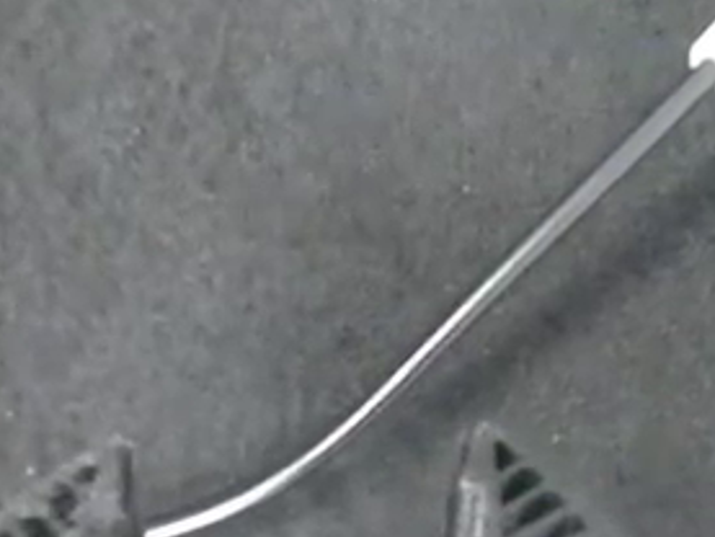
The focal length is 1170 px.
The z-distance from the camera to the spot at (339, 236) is 15 centimetres.
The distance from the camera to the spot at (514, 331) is 15 centimetres.
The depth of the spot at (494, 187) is 15 centimetres.
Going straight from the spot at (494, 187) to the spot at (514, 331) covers 2 centimetres.
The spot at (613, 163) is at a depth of 15 centimetres.
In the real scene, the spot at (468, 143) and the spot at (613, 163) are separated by 2 centimetres, point to point.
